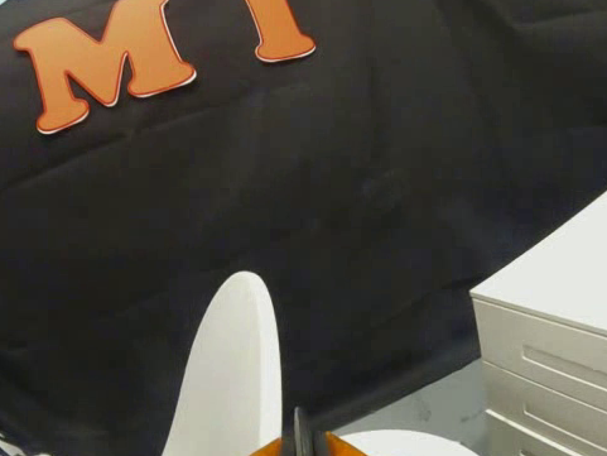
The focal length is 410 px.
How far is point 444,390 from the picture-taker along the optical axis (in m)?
1.618

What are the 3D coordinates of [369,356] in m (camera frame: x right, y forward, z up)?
(0.241, 1.398, -0.533)

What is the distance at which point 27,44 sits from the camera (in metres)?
0.770

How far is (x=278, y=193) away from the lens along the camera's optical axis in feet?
3.704

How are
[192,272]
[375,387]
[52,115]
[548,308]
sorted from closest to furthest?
[548,308], [52,115], [192,272], [375,387]

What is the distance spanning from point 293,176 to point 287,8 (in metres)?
0.587

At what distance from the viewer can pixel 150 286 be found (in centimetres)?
105.5

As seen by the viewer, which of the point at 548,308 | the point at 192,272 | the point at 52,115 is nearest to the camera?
the point at 548,308

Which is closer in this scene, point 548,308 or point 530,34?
point 548,308

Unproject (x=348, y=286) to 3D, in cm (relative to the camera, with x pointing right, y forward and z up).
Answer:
(14.6, 128.4, -21.1)

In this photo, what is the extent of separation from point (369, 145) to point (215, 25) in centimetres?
60.5

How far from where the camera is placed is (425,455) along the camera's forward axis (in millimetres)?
524

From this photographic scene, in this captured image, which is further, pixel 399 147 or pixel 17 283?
pixel 399 147

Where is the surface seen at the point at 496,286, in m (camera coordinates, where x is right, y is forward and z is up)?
(0.314, 0.601, -0.102)

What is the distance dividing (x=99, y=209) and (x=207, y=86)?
459mm

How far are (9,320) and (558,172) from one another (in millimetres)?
1756

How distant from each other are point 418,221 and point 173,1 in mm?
1085

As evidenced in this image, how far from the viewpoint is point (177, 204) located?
102.9 centimetres

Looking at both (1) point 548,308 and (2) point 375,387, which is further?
(2) point 375,387

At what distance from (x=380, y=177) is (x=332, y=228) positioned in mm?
234

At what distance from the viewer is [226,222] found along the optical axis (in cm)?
109.0

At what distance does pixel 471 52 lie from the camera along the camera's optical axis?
44.69 inches

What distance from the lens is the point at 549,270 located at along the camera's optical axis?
56.9 centimetres
